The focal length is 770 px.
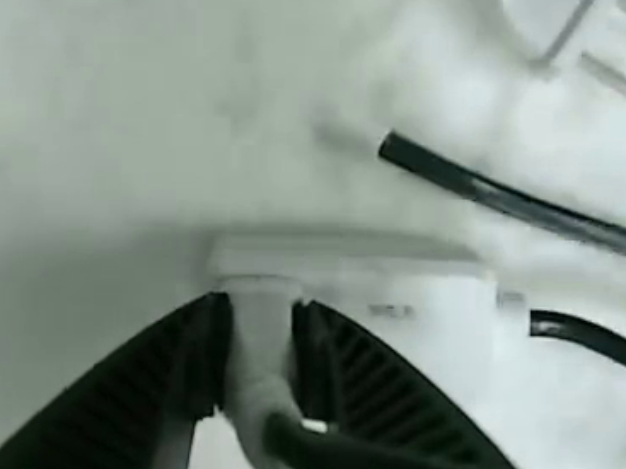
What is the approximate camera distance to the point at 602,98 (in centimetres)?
14.2

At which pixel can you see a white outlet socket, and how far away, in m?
(374, 290), 0.133 m

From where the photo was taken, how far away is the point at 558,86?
5.59 inches

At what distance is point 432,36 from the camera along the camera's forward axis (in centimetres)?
14.1

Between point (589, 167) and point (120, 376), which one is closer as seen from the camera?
point (120, 376)

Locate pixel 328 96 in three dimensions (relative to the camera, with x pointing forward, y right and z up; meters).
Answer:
(0.141, 0.003, 0.025)

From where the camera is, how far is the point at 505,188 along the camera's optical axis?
0.452ft

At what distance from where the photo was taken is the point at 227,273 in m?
0.136

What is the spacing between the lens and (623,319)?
146 mm

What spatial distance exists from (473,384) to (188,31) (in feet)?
0.266

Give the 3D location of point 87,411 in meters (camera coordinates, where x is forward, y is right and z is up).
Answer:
(0.103, -0.030, -0.024)

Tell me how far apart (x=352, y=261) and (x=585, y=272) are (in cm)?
4.6

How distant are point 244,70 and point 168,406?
6.4 centimetres

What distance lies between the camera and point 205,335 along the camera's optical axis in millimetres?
122

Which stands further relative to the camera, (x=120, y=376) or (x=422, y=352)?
(x=422, y=352)

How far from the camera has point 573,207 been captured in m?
0.144

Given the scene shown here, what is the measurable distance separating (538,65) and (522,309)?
0.045 meters
